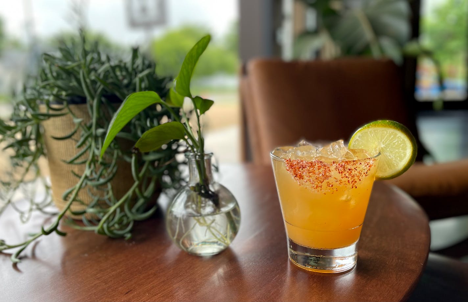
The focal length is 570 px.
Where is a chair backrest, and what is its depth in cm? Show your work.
Location: (315, 101)
Endpoints: (241, 112), (401, 89)
Apparent span = √((401 - 241)² + (112 - 89)²) = 162 px
Actual span ≈ 41.1 cm
Depth = focal length · actual span / apparent span = 570 · 41.1 / 162 = 144.6 cm
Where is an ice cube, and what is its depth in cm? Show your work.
Location: (304, 153)
Endpoints: (291, 155), (316, 151)
Apparent span = √((316 - 291)² + (155 - 151)²) = 25 px
Actual span ≈ 2.5 cm
Depth = focal length · actual span / apparent span = 570 · 2.5 / 25 = 57.0 cm
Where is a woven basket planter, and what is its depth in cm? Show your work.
Location: (70, 151)
Endpoints: (49, 118), (98, 195)
Apparent span = √((98 - 49)² + (195 - 118)²) = 91 px
Actual span ≈ 10.8 cm
Depth = focal length · actual span / apparent span = 570 · 10.8 / 91 = 67.6 cm
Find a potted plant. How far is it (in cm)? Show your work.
Location: (201, 194)
Endpoints: (188, 52), (213, 254)
Apparent span = √((213 - 188)² + (254 - 52)²) = 204 px
Actual span ≈ 21.3 cm
Depth = focal length · actual span / apparent span = 570 · 21.3 / 204 = 59.5 cm
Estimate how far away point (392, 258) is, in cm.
58.3
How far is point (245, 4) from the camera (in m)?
2.037
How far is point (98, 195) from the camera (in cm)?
67.6
